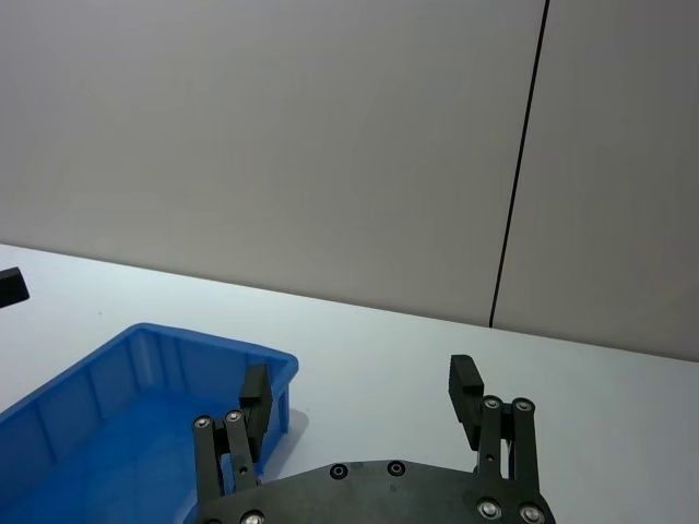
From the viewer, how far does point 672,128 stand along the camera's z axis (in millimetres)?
427

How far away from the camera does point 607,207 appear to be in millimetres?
474

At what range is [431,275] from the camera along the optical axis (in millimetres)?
571

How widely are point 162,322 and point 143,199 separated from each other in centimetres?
21.4

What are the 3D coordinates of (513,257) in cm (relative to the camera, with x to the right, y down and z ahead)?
(20.5, -0.7, 52.9)

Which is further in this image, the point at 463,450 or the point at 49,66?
the point at 49,66

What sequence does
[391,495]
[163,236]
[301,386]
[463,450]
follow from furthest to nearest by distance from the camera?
[163,236]
[301,386]
[463,450]
[391,495]

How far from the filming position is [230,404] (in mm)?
416

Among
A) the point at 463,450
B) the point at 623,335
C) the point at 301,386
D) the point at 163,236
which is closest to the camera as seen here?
the point at 463,450

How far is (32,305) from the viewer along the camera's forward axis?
587 millimetres

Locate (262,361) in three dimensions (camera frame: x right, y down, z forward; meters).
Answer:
(-0.076, 0.090, 0.388)

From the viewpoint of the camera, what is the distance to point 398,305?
23.69 inches

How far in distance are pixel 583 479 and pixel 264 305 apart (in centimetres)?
42.1

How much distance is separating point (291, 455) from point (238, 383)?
83 mm

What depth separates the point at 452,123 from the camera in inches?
19.48

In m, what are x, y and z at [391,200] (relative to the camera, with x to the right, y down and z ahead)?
(0.056, -0.079, 0.550)

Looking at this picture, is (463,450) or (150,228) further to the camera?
(150,228)

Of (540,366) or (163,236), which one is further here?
(163,236)

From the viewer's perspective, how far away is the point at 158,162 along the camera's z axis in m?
0.63

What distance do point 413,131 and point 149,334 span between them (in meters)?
0.37

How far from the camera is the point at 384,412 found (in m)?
0.42

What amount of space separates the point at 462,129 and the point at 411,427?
33.0cm

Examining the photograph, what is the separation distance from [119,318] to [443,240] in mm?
436
